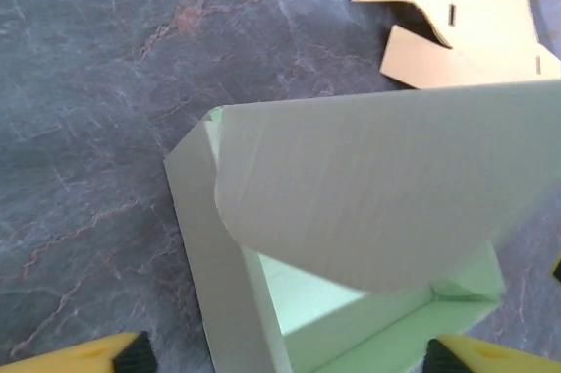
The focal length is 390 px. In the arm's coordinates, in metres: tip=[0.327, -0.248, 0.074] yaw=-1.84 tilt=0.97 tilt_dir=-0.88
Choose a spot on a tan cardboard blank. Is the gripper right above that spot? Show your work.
Tan cardboard blank: pixel (414, 61)
Spot straight below the gripper: (184, 344)
Offset right in the picture ≈ 0.139 m
Offset up in the picture ≈ 0.173 m
Picture right, in the arm's axes = (cos(yaw), sin(yaw)) = (cos(-1.84), sin(-1.84)) = (-0.266, -0.964)
Picture up, in the arm's axes = (-sin(yaw), cos(yaw)) = (0.964, -0.266)
Move = offset right × picture right + offset up × picture up = 0.139 × (-0.266, -0.964) + 0.173 × (0.964, -0.266) = (0.130, -0.180) m
New position = tip + move = (0.327, -0.248) + (0.130, -0.180) = (0.457, -0.428) m
Distance to move = √(0.130² + (-0.180)²) = 0.222 m
Lined up (within 0.02 m)? 0.222 ≥ 0.02, so no
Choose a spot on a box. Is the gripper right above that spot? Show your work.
Box: pixel (342, 218)
Spot straight below the gripper: (184, 344)
Offset right in the picture ≈ -0.010 m (measured parallel to the ground, though from here the point appears right of the landing spot)
Offset up in the picture ≈ 0.025 m
Picture right, in the arm's axes = (cos(yaw), sin(yaw)) = (cos(-1.84), sin(-1.84)) = (-0.266, -0.964)
Picture up, in the arm's axes = (-sin(yaw), cos(yaw)) = (0.964, -0.266)
Move = offset right × picture right + offset up × picture up = -0.010 × (-0.266, -0.964) + 0.025 × (0.964, -0.266) = (0.027, 0.003) m
New position = tip + move = (0.327, -0.248) + (0.027, 0.003) = (0.354, -0.245) m
Distance to move = √(0.027² + 0.003²) = 0.027 m
Lined up (within 0.02 m)? 0.027 ≥ 0.02, so no
